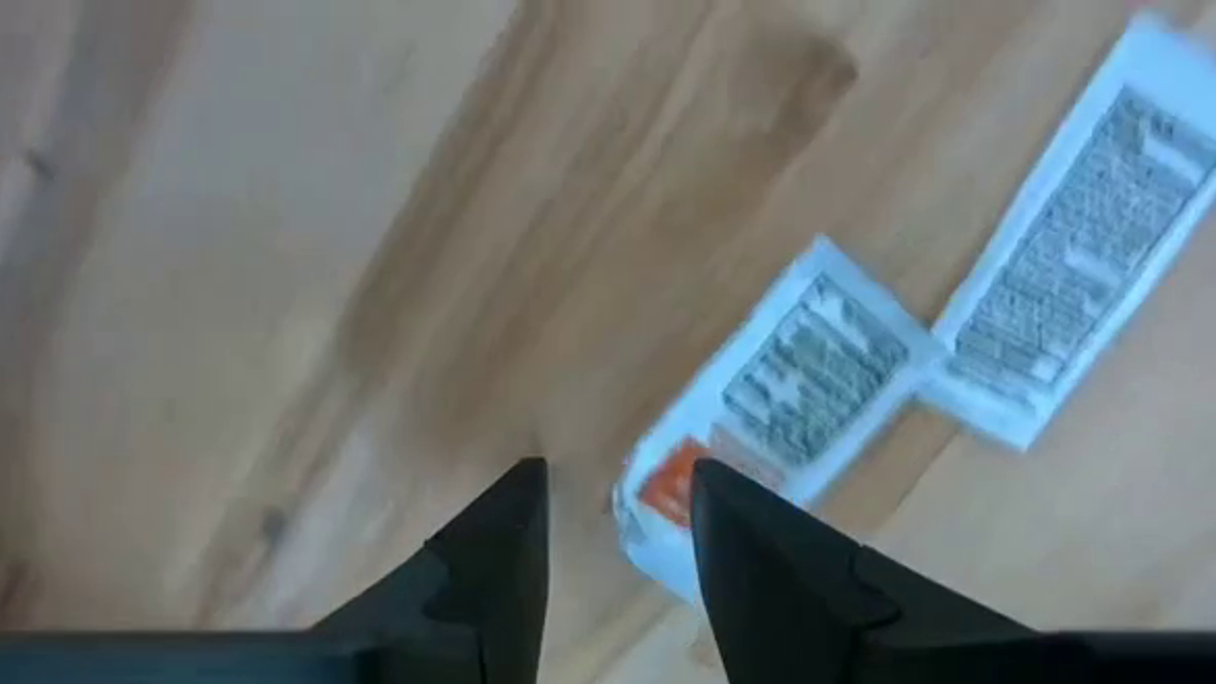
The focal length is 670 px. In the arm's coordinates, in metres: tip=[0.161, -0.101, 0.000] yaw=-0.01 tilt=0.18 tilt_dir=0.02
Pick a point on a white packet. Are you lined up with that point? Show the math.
White packet: at (1121, 189)
Spot straight below the gripper: (616, 472)
Error right in the picture ≈ 0.082 m
Error up in the picture ≈ 0.047 m
Picture right, in the arm's axes = (cos(yaw), sin(yaw)) = (cos(-0.01), sin(-0.01)) = (1.000, -0.010)
Picture up, in the arm's axes = (-sin(yaw), cos(yaw)) = (0.010, 1.000)
Move = error right × picture right + error up × picture up = 0.082 × (1.000, -0.010) + 0.047 × (0.010, 1.000) = (0.082, 0.046) m
Target = tip + move = (0.161, -0.101) + (0.082, 0.046) = (0.243, -0.055) m
Distance to move = √(0.082² + 0.046²) = 0.094 m
Lined up (within 0.02 m)? 0.094 ≥ 0.02, so no
